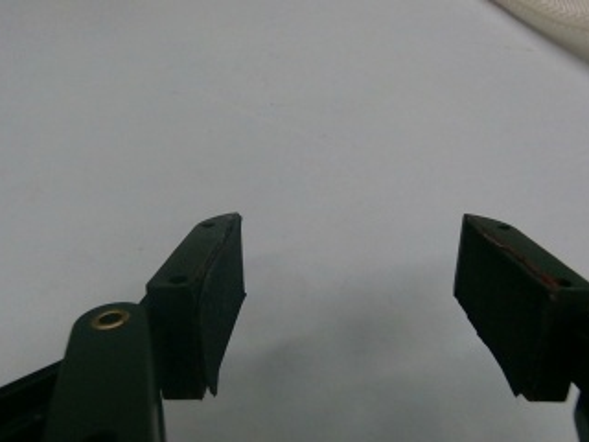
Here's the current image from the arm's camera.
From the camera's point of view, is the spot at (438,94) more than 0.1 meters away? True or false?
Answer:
true
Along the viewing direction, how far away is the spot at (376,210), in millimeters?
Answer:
approx. 157 millimeters
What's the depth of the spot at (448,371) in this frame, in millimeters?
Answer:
approx. 115 millimeters
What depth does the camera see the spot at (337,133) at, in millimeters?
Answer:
approx. 188 millimeters
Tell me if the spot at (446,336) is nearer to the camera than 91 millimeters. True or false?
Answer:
false
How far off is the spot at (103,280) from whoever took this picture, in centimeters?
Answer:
approx. 13.4 centimeters
